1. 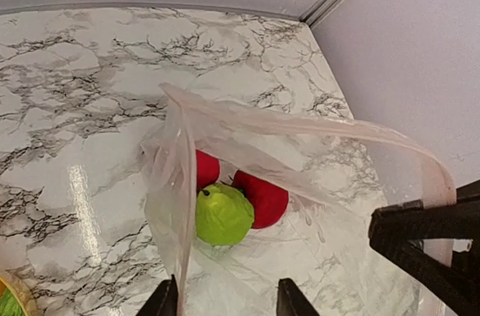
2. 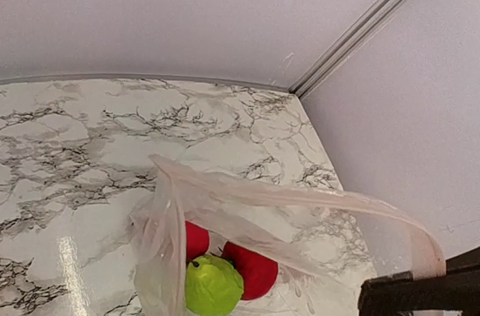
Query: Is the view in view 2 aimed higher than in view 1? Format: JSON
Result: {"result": "yes"}
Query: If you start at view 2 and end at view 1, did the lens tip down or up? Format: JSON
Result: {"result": "down"}
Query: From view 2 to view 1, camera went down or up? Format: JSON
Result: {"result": "down"}
